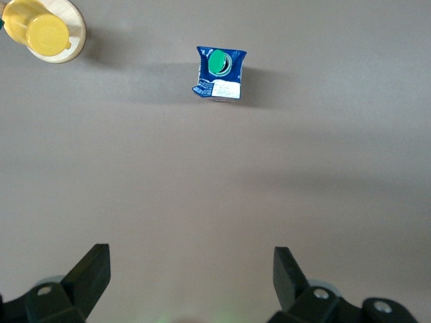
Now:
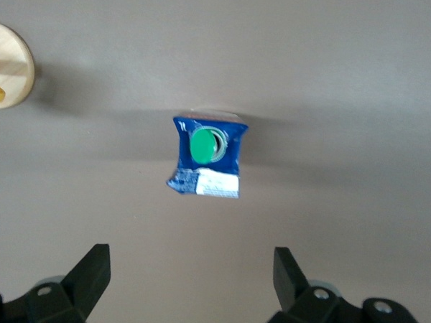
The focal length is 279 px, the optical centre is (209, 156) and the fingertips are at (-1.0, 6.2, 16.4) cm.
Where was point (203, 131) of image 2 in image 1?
[217, 51]
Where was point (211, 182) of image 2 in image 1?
[222, 88]
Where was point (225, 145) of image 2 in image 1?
[231, 64]
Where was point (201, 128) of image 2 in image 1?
[215, 50]
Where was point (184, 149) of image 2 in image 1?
[204, 67]
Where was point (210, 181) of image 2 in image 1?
[221, 88]
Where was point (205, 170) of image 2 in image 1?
[218, 81]
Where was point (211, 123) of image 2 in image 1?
[222, 50]
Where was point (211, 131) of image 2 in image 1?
[222, 52]
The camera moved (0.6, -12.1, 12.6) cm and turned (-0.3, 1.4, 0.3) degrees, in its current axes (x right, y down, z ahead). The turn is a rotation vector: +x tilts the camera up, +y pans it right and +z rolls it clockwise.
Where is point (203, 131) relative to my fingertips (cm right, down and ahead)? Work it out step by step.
In image 1: (217, 51)
Lens distortion: small
Without the rotation = (217, 51) rotated by (0.3, -1.4, -0.3) degrees = (210, 49)
Parallax in y = 49 - 131 = -82 px
Pixels from centre = 49 - 156 = -107 px
Depth = (focal length * move down - pixels from centre * move ahead) / parallax = (279 * (-12.1) - (-107) * 12.6) / (-82) = (-3375.9 - (-1348.2)) / (-82) = -2027.7 / (-82) = 24.7 cm
Right of the camera = (x - centre x) * depth / focal length = (203 - 209) * 24.7 / 279 = -0.5 cm
Down from the camera = (y - centre y) * depth / focal length = (131 - 156) * 24.7 / 279 = -2.2 cm
From the fingertips = (right, down, depth) - fingertips = (-0.5, -2.2, 24.7) - (-1.0, 6.2, 16.4) = (0.5, -8.4, 8.3) cm
Would the fingertips close on that exact spot? no
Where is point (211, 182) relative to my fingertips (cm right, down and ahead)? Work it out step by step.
In image 1: (222, 88)
Lens distortion: small
Without the rotation = (222, 88) rotated by (0.3, -1.4, -0.3) degrees = (215, 86)
Parallax in y = 86 - 182 = -96 px
Pixels from centre = 86 - 156 = -70 px
Depth = (focal length * move down - pixels from centre * move ahead) / parallax = (279 * (-12.1) - (-70) * 12.6) / (-96) = (-3375.9 - (-882)) / (-96) = -2493.9 / (-96) = 26.0 cm
Right of the camera = (x - centre x) * depth / focal length = (211 - 209) * 26.0 / 279 = 0.2 cm
Down from the camera = (y - centre y) * depth / focal length = (182 - 156) * 26.0 / 279 = 2.4 cm
From the fingertips = (right, down, depth) - fingertips = (0.2, 2.4, 26.0) - (-1.0, 6.2, 16.4) = (1.2, -3.8, 9.6) cm
Would the fingertips close on that exact spot? no
